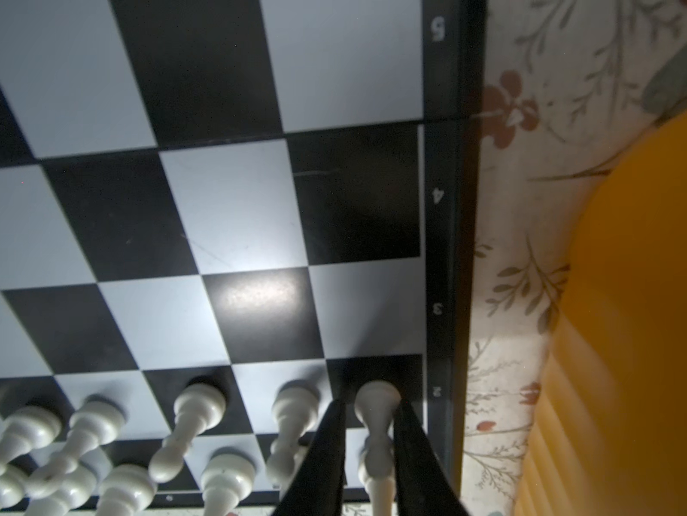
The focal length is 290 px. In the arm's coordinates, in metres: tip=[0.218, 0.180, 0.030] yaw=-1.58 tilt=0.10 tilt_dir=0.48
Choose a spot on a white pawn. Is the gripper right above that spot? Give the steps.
White pawn: at (377, 446)
Going straight down, the gripper lands at: (368, 416)
Error right in the picture ~ 0.003 m
Error up in the picture ~ 0.000 m
Picture right, in the arm's axes = (cos(yaw), sin(yaw)) = (cos(-1.58), sin(-1.58)) = (-0.009, -1.000)
Picture up, in the arm's axes = (-sin(yaw), cos(yaw)) = (1.000, -0.009)
Move = error right * picture right + error up * picture up = 0.003 * (-0.009, -1.000) + 0.000 * (1.000, -0.009) = (0.000, -0.003) m
New position = tip + move = (0.218, 0.180) + (0.000, -0.003) = (0.218, 0.177) m
Length of the move = sqrt(0.000**2 + (-0.003)**2) = 0.003 m
Lined up (within 0.02 m)? 0.003 < 0.02, so yes
